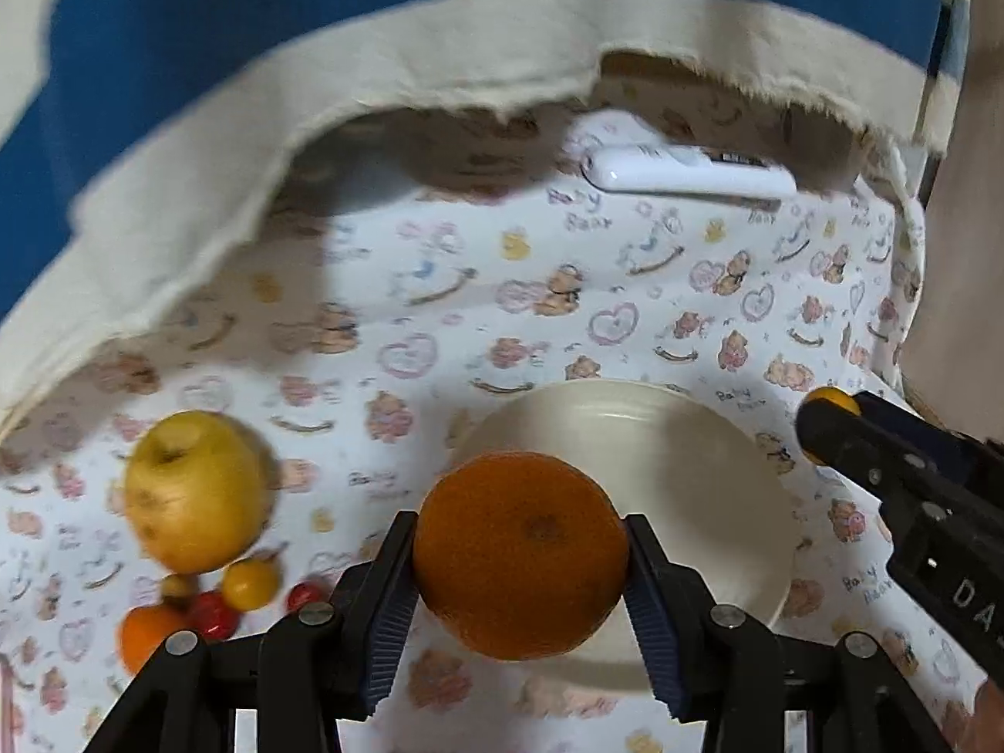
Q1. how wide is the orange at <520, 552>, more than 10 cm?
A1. no

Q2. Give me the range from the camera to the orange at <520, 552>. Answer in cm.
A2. About 8.9 cm.

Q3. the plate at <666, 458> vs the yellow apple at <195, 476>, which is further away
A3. The plate, I'd say.

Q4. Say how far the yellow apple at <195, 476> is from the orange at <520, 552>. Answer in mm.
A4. ~193 mm

